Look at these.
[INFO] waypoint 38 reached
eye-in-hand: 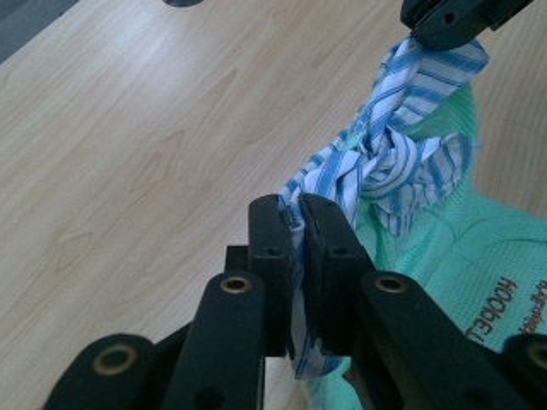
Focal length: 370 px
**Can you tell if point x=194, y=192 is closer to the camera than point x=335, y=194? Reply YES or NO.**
NO

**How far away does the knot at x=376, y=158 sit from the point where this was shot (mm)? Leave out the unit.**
104

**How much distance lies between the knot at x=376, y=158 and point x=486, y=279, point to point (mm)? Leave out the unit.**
160

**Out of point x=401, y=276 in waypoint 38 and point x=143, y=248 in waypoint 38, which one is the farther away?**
point x=143, y=248 in waypoint 38

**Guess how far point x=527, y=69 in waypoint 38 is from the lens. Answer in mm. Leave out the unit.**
298

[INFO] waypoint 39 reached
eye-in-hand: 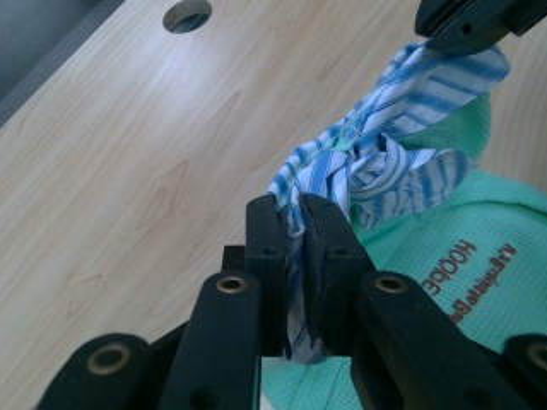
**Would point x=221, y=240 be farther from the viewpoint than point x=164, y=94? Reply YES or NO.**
NO

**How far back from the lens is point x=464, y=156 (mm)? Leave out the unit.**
125

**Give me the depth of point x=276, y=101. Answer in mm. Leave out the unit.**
281

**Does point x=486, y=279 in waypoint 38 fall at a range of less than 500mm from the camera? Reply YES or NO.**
YES

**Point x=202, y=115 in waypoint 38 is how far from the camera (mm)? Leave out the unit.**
282

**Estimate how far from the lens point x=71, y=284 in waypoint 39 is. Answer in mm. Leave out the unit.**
239

